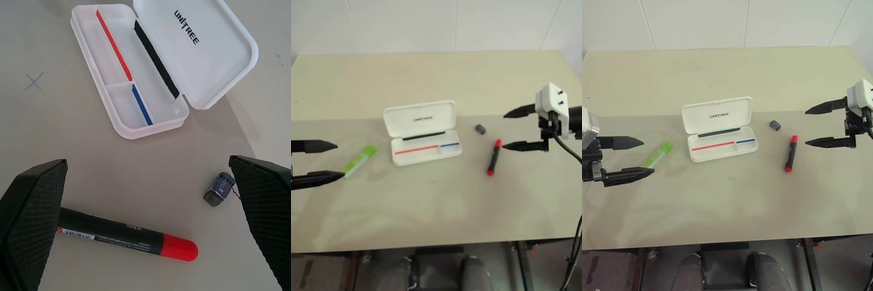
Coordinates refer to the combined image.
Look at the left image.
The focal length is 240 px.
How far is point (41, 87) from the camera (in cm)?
24.5
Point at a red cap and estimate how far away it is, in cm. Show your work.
Location: (179, 247)
Edge pixels: (178, 259), (182, 239)
Apparent size = √((182 - 178)² + (259 - 239)²) = 20 px
Actual size ≈ 1.5 cm
Depth = focal length · actual size / apparent size = 240 · 1.5 / 20 = 18.0 cm
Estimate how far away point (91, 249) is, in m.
0.189
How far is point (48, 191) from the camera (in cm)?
7.9
